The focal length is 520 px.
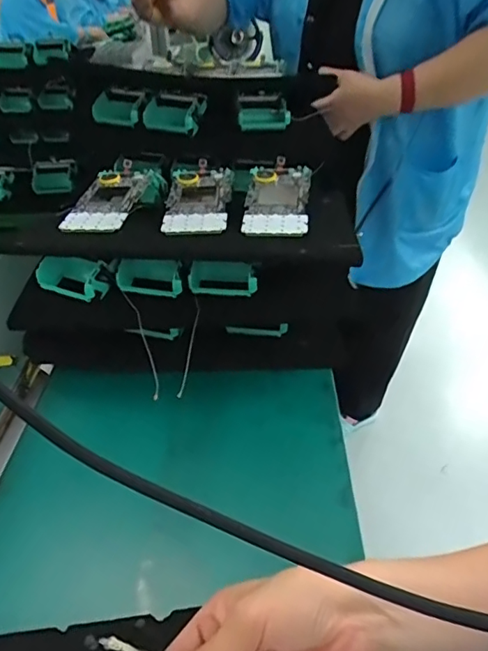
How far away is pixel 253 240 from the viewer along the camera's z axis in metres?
0.51

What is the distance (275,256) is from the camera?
0.48 metres

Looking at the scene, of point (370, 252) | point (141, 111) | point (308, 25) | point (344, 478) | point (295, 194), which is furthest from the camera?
point (370, 252)

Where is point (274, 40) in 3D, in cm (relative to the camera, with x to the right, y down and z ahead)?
(5.8, -54.4, 98.8)

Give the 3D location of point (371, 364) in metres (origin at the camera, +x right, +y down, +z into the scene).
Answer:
(0.338, 0.102, 1.371)

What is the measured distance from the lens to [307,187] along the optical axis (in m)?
0.58

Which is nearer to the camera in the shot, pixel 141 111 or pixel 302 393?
pixel 302 393

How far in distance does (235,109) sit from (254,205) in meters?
0.20

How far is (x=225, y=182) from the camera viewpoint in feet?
1.94

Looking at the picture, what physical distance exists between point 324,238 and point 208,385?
19.1 cm

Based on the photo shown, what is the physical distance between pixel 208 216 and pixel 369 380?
987 mm

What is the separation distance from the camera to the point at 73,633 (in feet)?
1.09

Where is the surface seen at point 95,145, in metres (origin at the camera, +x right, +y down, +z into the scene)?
(-0.327, -0.398, 1.145)

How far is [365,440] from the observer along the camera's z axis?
1.54m

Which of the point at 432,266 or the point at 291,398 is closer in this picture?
the point at 291,398

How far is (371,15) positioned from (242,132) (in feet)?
0.95

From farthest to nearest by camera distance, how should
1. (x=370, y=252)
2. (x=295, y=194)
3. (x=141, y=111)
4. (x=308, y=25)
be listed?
(x=370, y=252) > (x=308, y=25) > (x=141, y=111) > (x=295, y=194)

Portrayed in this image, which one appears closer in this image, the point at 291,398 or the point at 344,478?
the point at 344,478

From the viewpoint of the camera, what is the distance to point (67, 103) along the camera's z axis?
114.9cm

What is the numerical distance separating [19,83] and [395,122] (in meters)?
0.81

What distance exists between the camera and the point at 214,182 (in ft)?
1.93

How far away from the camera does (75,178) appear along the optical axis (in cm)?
92.2

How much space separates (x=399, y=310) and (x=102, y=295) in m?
0.86
